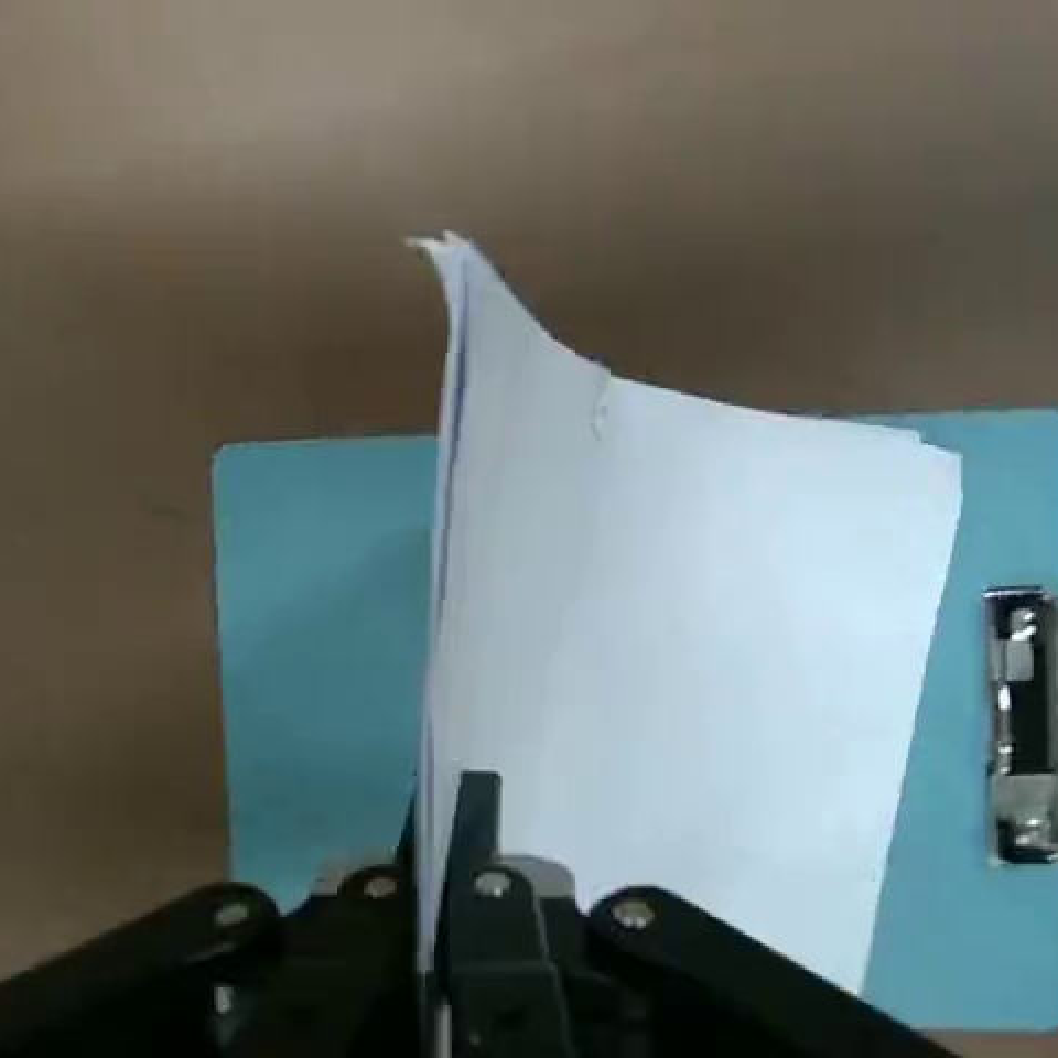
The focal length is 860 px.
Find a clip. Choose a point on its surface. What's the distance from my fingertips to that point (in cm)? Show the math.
Where the fingertips would meet: at (463, 818), depth: about 15.6 cm
Clip: at (1032, 730), depth: about 29.4 cm
Ahead = object depth - fingertip depth = 29.4 - 15.6 = 13.8 cm
Right of the fingertips: about 19.0 cm
Down from the fingertips: about 1.5 cm
Distance = sqrt(ahead^2 + right^2 + down^2) = sqrt(13.8^2 + 19.0^2 + 1.5^2) = 23.5 cm
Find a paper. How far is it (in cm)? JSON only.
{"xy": [682, 686], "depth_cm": 28.2}
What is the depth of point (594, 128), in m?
0.305
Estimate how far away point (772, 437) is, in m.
0.288
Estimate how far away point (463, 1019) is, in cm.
7.7
